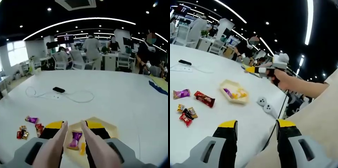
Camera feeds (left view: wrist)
The dark hanging screen @ (65, 38) is how far from the camera? 2.36 m
depth of the surface at (74, 105) 0.41 m
How far away does the surface at (43, 48) sit from the point where this was shot? 5.24 m
Check which of the surface at (96, 31) and the surface at (94, 41) is farther from the camera. the surface at (96, 31)
which is nearer, the surface at (111, 34) or the surface at (115, 52) the surface at (115, 52)
what is distance of the surface at (50, 46) to the camera 3.31 m
